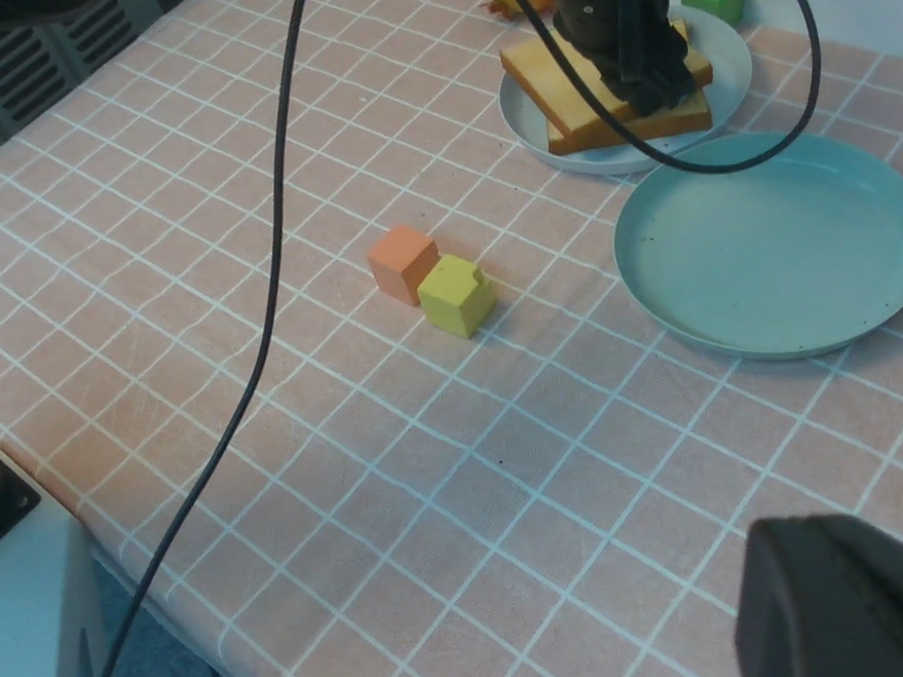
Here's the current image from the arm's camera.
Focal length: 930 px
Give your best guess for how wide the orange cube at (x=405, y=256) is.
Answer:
Around 41 mm across.
